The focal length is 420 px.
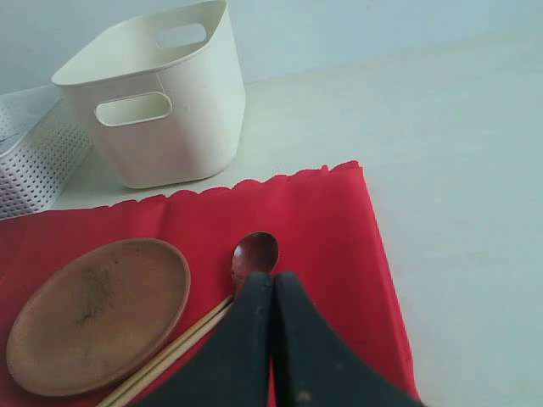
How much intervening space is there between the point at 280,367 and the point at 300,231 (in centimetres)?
28.3

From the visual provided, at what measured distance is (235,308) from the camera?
9.4cm

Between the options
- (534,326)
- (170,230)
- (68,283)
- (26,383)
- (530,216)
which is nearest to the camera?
(534,326)

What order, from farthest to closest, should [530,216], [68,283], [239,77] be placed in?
[239,77]
[68,283]
[530,216]

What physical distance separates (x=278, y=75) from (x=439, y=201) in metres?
0.391

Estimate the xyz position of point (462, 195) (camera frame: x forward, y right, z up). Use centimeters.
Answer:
(37.7, 17.3, -0.7)

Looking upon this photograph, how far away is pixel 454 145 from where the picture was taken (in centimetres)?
43.8

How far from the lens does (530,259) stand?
1.016 ft

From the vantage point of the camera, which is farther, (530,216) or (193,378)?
(530,216)

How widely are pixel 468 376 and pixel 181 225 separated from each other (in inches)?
10.97

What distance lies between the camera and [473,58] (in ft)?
1.923

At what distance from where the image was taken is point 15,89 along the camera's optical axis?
739 mm

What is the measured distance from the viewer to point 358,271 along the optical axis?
323 mm

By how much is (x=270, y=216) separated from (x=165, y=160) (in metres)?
0.147

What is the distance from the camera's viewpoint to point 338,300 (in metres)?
0.308

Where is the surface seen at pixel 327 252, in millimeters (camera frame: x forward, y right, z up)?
(348, 48, -54)

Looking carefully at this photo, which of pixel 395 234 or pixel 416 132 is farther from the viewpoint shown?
pixel 416 132

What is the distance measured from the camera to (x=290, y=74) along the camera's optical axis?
68.3cm

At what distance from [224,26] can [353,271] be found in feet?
1.079

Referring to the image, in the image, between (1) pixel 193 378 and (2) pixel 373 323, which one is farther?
(2) pixel 373 323

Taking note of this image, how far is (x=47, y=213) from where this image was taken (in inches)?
19.43

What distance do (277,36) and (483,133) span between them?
0.344 metres

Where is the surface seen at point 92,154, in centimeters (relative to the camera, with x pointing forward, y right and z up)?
(60.8, -25.7, 4.7)
